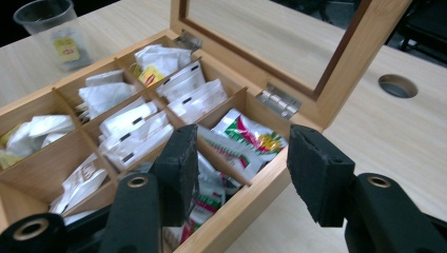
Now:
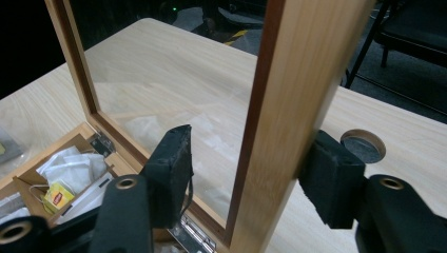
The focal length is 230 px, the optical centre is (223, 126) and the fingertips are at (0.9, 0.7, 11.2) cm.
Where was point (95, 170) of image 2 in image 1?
[181, 62]
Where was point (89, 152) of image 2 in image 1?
[176, 47]
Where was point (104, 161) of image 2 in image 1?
[192, 55]
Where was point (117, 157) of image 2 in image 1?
[204, 53]
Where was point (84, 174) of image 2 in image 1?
[174, 63]
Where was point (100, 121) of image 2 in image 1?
[188, 24]
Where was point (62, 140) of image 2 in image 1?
[151, 38]
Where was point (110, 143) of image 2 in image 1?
[195, 43]
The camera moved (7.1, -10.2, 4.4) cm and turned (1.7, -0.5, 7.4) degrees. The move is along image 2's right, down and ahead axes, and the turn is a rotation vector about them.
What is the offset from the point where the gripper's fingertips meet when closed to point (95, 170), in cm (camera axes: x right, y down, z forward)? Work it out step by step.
Same point in image 1: (181, 62)
Lens distortion: small
With the camera's turn undone = (181, 62) rotated by (-1.7, 0.5, -7.4) degrees = (176, 75)
Parallax in y = 75 - 170 = -95 px
Pixels from centre = 75 - 126 = -51 px
Depth = (focal length * move down - pixels from centre * move ahead) / parallax = (230 * (-10.2) - (-51) * 4.4) / (-95) = (-2346 - (-224.4)) / (-95) = -2121.6 / (-95) = 22.3 cm
Right of the camera = (x - centre x) * depth / focal length = (95 - 223) * 22.3 / 230 = -12.4 cm
Down from the camera = (y - centre y) * depth / focal length = (170 - 126) * 22.3 / 230 = 4.3 cm
From the fingertips = (right, down, depth) - fingertips = (-12.4, 4.3, 22.3) - (0.9, 0.7, 11.2) = (-13.3, 3.6, 11.1) cm
Between the fingers? no
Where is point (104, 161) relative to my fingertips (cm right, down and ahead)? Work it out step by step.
Same point in image 1: (192, 55)
Lens distortion: small
With the camera's turn undone = (192, 55) rotated by (-1.7, 0.5, -7.4) degrees = (186, 67)
Parallax in y = 67 - 161 = -94 px
Pixels from centre = 67 - 126 = -59 px
Depth = (focal length * move down - pixels from centre * move ahead) / parallax = (230 * (-10.2) - (-59) * 4.4) / (-94) = (-2346 - (-259.6)) / (-94) = -2086.4 / (-94) = 22.2 cm
Right of the camera = (x - centre x) * depth / focal length = (104 - 223) * 22.2 / 230 = -11.5 cm
Down from the camera = (y - centre y) * depth / focal length = (161 - 126) * 22.2 / 230 = 3.4 cm
From the fingertips = (right, down, depth) - fingertips = (-11.5, 3.4, 22.2) - (0.9, 0.7, 11.2) = (-12.4, 2.7, 11.0) cm
Between the fingers? no
